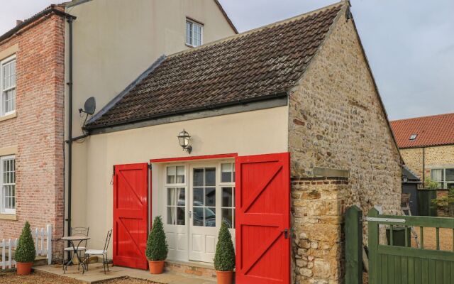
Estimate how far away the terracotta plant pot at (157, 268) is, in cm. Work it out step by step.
Opposite edges: (148, 266), (164, 266)
Real span ≈ 34.7 cm
Span in the image = 164 - 148 = 16 px
Focal length ≈ 410 px
Depth = focal length × real span / span in the image = 410 × 34.7 / 16 = 889.2 cm
